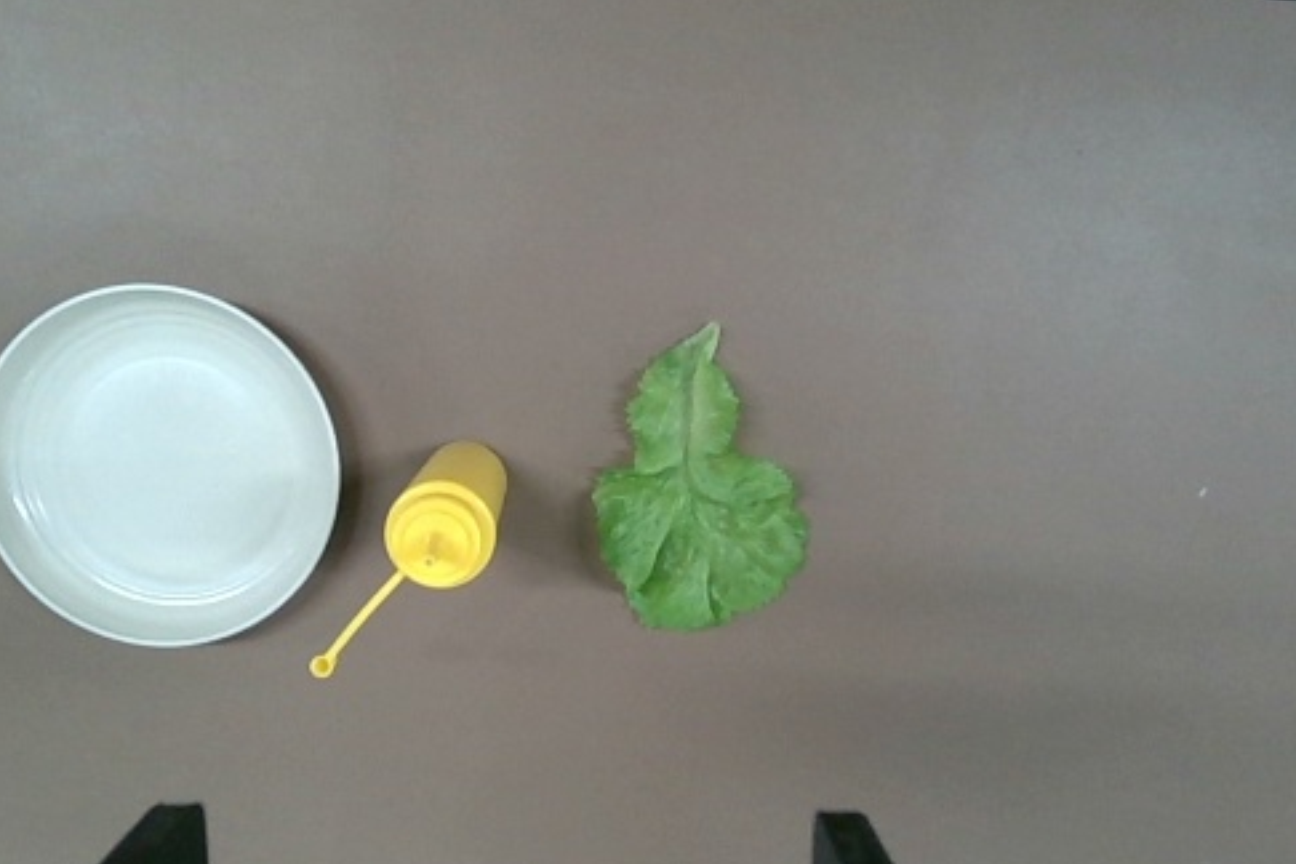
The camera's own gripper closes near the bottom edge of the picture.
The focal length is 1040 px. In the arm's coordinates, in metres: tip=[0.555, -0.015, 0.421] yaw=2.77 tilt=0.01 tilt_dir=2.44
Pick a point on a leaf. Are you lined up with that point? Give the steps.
Leaf: pixel (702, 524)
Spot straight below the gripper: (553, 476)
Offset right in the picture ≈ 0.083 m
Offset up in the picture ≈ -0.027 m
Picture right, in the arm's axes = (cos(yaw), sin(yaw)) = (cos(2.77), sin(2.77)) = (-0.932, 0.363)
Picture up, in the arm's axes = (-sin(yaw), cos(yaw)) = (-0.363, -0.932)
Move = offset right × picture right + offset up × picture up = 0.083 × (-0.932, 0.363) + (-0.027) × (-0.363, -0.932) = (-0.068, 0.055) m
New position = tip + move = (0.555, -0.015) + (-0.068, 0.055) = (0.487, 0.040) m
Distance to move = √((-0.068)² + 0.055²) = 0.087 m
Lined up (within 0.02 m)? 0.087 ≥ 0.02, so no
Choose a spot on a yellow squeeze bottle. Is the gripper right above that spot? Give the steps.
Yellow squeeze bottle: pixel (441, 524)
Spot straight below the gripper: (553, 476)
Offset right in the picture ≈ -0.044 m
Offset up in the picture ≈ 0.001 m
Picture right, in the arm's axes = (cos(yaw), sin(yaw)) = (cos(2.77), sin(2.77)) = (-0.932, 0.363)
Picture up, in the arm's axes = (-sin(yaw), cos(yaw)) = (-0.363, -0.932)
Move = offset right × picture right + offset up × picture up = -0.044 × (-0.932, 0.363) + 0.001 × (-0.363, -0.932) = (0.041, -0.017) m
New position = tip + move = (0.555, -0.015) + (0.041, -0.017) = (0.596, -0.032) m
Distance to move = √(0.041² + (-0.017)²) = 0.044 m
Lined up (within 0.02 m)? 0.044 ≥ 0.02, so no
